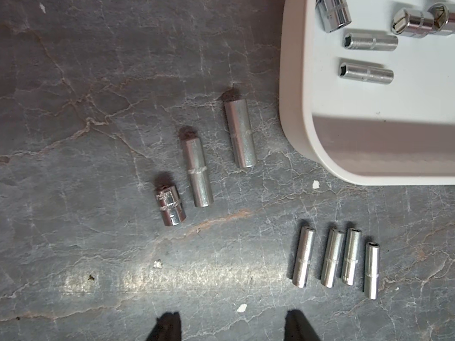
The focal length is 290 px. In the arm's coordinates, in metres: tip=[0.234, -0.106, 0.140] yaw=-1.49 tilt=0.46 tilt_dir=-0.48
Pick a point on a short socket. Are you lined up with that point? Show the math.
Short socket: pixel (170, 204)
Where the gripper would land: (187, 218)
Offset right in the picture ≈ -0.014 m
Offset up in the picture ≈ 0.014 m
Picture right, in the arm's axes = (cos(yaw), sin(yaw)) = (cos(-1.49), sin(-1.49)) = (0.081, -0.997)
Picture up, in the arm's axes = (-sin(yaw), cos(yaw)) = (0.997, 0.081)
Move = offset right · picture right + offset up · picture up = -0.014 · (0.081, -0.997) + 0.014 · (0.997, 0.081) = (0.013, 0.015) m
Goal = tip + move = (0.234, -0.106) + (0.013, 0.015) = (0.247, -0.091) m
Distance to move = √(0.013² + 0.015²) = 0.01985 m
Lined up (within 0.02 m)? 0.01985 < 0.02, so yes
